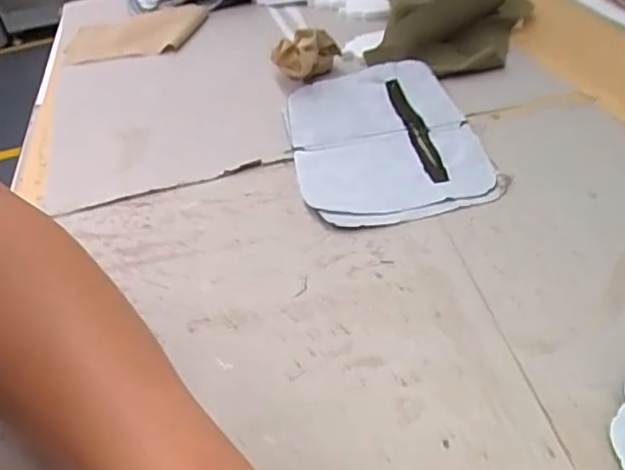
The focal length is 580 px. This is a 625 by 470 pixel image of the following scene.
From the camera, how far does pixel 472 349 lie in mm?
291

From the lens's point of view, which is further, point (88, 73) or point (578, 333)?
point (88, 73)

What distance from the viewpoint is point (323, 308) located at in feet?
1.058

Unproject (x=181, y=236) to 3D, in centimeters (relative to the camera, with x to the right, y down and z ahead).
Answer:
(-8.7, 0.1, 38.4)

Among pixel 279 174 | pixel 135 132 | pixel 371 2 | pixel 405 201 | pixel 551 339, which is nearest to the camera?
pixel 551 339

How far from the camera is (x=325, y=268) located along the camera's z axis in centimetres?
34.7

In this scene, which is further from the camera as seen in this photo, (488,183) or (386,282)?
(488,183)

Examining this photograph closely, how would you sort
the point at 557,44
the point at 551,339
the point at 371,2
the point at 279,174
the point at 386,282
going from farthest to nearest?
the point at 371,2 > the point at 557,44 > the point at 279,174 > the point at 386,282 > the point at 551,339

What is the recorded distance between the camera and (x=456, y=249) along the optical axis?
1.150ft

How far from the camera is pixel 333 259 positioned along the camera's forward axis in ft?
1.155

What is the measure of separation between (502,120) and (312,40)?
0.182m

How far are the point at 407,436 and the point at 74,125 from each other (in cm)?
69.6

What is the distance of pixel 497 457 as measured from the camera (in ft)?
0.814

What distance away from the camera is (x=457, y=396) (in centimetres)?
27.1

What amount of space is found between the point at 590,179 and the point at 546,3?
0.300 meters

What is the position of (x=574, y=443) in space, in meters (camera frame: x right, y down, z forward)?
(0.112, 0.089, 0.247)

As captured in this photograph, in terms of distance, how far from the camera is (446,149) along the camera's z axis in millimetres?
423

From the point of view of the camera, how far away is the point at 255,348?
305mm

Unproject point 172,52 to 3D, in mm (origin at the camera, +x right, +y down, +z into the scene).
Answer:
(-151, -197, 624)

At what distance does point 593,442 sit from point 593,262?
11.7 cm

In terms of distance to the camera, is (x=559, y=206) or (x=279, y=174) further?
(x=279, y=174)

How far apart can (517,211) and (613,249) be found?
0.195 feet

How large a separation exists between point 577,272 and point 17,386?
0.910 feet
